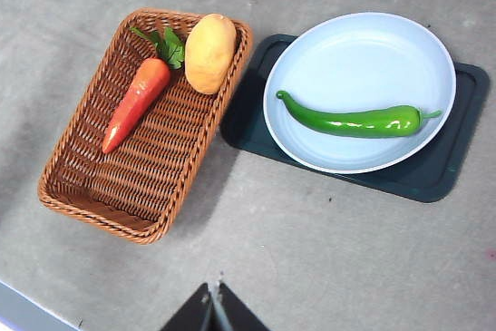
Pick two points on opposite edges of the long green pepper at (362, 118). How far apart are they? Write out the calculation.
True size ≈ 13.9 cm
Edge pixels: (288, 110), (422, 126)
Size in the image = √((422 − 288)² + (126 − 110)²) = 135 px
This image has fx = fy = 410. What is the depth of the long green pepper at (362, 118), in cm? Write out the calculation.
Distance from the camera = focal length × true size / size in the image = 410 × 13.9 / 135 = 42.2 cm
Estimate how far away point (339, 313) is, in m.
0.412
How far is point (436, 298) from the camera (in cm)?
39.0
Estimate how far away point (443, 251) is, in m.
0.400
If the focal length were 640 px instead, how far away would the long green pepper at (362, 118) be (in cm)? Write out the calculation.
Distance from the camera = focal length × true size / size in the image = 640 × 13.9 / 135 = 65.9 cm
